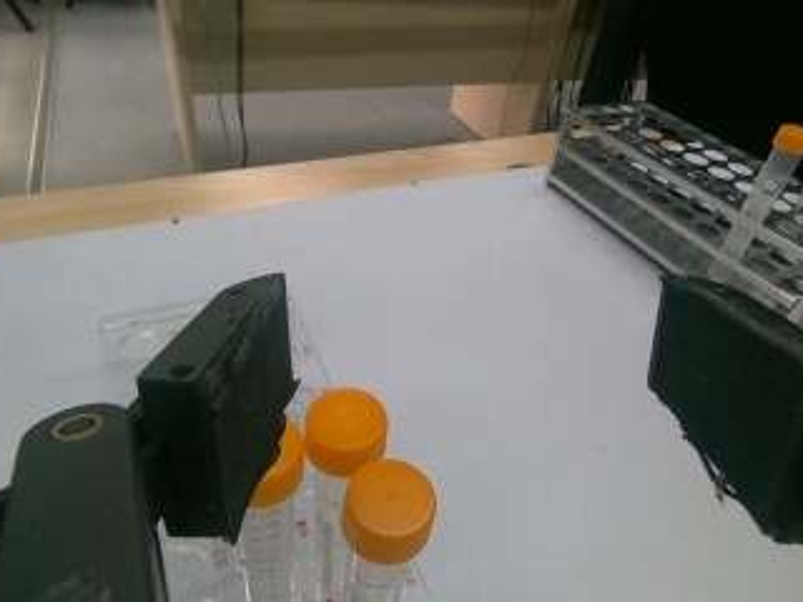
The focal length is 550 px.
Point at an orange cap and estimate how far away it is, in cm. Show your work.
Pixel: (387, 502)
Endpoints: (388, 460), (388, 563)
Span in the image = 563 - 460 = 103 px
Actual span ≈ 2.2 cm
Depth = focal length · actual span / span in the image = 550 · 2.2 / 103 = 11.7 cm
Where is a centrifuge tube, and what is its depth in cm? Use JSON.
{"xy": [345, 417], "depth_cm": 13.6}
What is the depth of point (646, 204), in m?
0.417
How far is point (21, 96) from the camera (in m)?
2.070
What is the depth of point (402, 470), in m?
0.128
